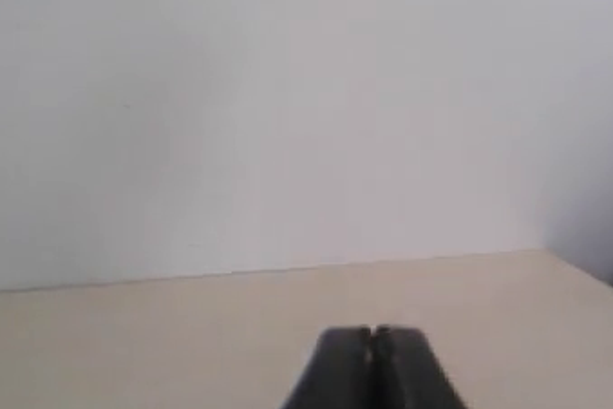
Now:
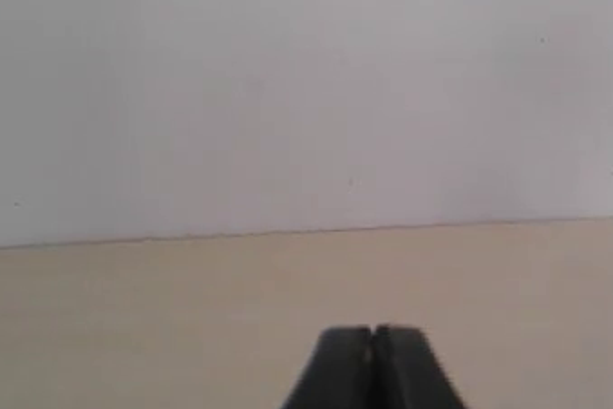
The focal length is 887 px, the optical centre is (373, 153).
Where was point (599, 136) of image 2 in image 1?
[181, 200]
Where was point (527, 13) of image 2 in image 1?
[111, 80]
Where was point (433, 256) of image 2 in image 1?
out of view
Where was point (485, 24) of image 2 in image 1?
[66, 88]
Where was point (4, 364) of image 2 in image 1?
out of view
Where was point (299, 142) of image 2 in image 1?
out of view
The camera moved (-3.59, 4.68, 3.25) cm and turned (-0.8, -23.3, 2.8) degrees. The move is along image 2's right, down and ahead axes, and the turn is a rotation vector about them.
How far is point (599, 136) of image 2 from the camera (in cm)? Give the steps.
Match in image 1: (181, 200)
Lens distortion: small
Without the rotation = (181, 200) rotated by (0.8, 23.3, -2.8) degrees = (549, 188)
Parallax in y = 188 − 136 = 52 px
Pixels from centre = 188 − 153 = 35 px
Depth = (focal length × move down − pixels from centre × move ahead) / parallax = (887 × 4.68 − 35 × 3.25) / 52 = (4151.16 − 113.75) / 52 = 4037.41 / 52 = 77.6 cm
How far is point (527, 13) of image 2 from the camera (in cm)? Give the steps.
Match in image 1: (111, 80)
Lens distortion: small
Without the rotation = (111, 80) rotated by (0.8, 23.3, -2.8) degrees = (476, 74)
Parallax in y = 74 − 13 = 61 px
Pixels from centre = 74 − 153 = -79 px
Depth = (focal length × move down − pixels from centre × move ahead) / parallax = (887 × 4.68 − (-79) × 3.25) / 61 = (4151.16 − (-256.75)) / 61 = 4407.91 / 61 = 72.3 cm
